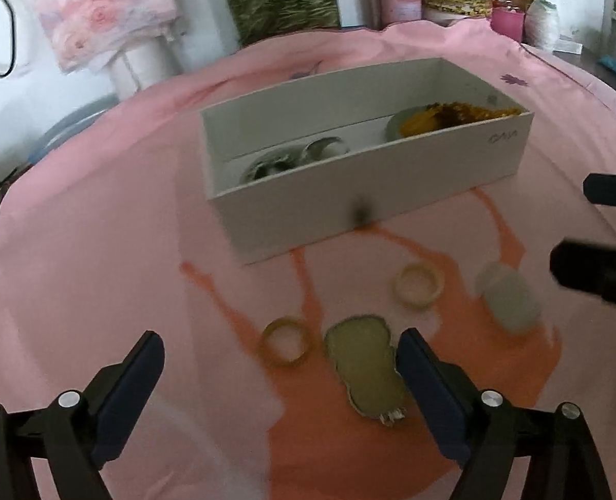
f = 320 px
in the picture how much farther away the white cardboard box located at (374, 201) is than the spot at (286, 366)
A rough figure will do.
1 in
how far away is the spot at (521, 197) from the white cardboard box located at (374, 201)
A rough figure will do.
4 in
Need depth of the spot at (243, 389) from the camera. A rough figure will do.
5 in
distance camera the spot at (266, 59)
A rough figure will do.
10 in
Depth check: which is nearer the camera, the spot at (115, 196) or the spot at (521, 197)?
the spot at (521, 197)
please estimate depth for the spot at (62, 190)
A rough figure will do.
9 in
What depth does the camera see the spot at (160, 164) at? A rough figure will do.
9 in
